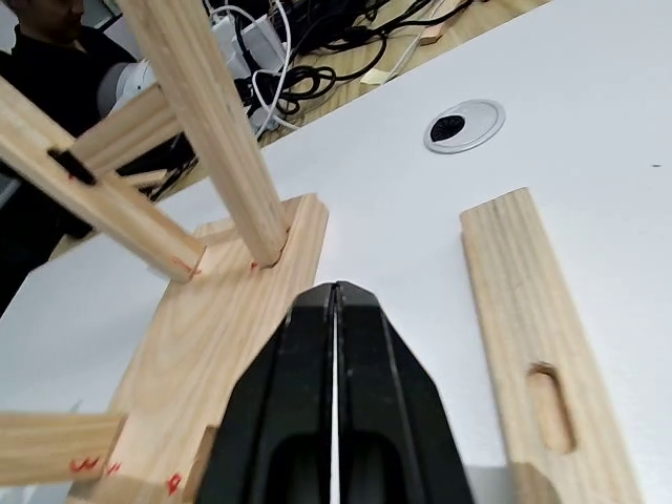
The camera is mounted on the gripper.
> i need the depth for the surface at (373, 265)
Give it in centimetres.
21.7cm.
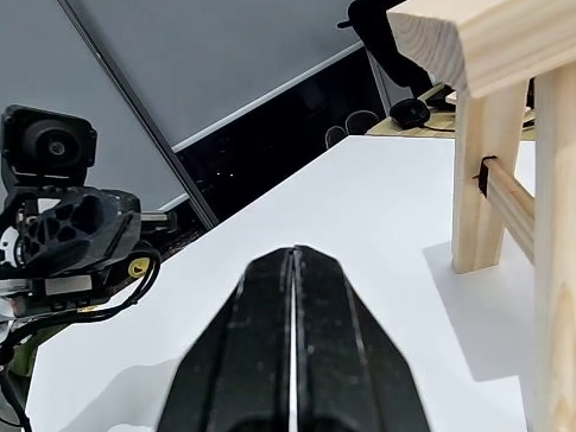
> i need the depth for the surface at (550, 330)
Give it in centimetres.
13.6cm.
